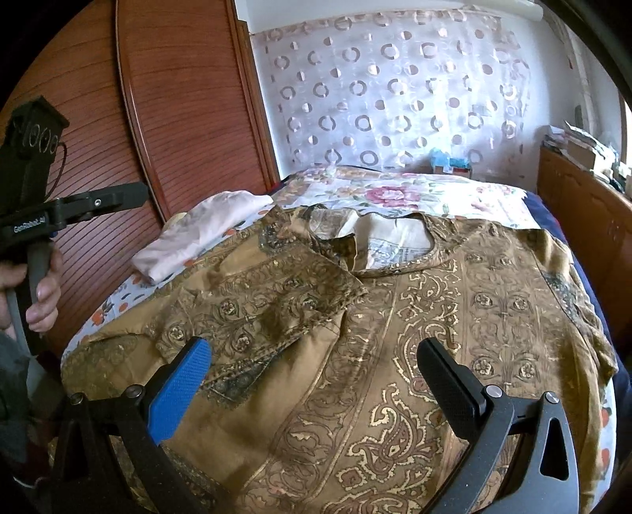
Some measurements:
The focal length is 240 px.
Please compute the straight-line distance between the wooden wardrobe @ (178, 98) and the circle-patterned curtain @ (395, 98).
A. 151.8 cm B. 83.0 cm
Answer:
A. 151.8 cm
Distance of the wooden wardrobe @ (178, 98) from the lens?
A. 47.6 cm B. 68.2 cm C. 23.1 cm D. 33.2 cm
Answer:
B. 68.2 cm
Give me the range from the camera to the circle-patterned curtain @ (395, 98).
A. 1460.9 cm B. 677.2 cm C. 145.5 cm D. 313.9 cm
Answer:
C. 145.5 cm
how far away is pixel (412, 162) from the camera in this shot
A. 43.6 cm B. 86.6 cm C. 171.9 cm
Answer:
C. 171.9 cm
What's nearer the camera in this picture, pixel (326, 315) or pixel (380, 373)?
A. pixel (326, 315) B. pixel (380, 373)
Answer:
B. pixel (380, 373)
